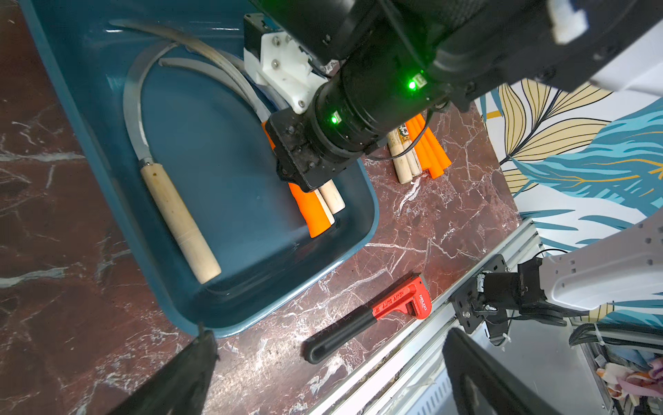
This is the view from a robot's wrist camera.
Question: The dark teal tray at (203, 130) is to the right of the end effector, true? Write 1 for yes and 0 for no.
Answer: 0

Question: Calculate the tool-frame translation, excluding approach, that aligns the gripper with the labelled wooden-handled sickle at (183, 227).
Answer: left 0.149 meters, down 0.035 meters

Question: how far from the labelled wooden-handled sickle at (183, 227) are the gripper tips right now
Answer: 0.207 meters

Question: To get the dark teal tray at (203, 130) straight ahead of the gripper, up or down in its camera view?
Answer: up

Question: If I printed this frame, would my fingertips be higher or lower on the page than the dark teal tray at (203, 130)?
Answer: lower

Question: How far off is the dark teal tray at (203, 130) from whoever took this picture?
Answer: 0.285 meters

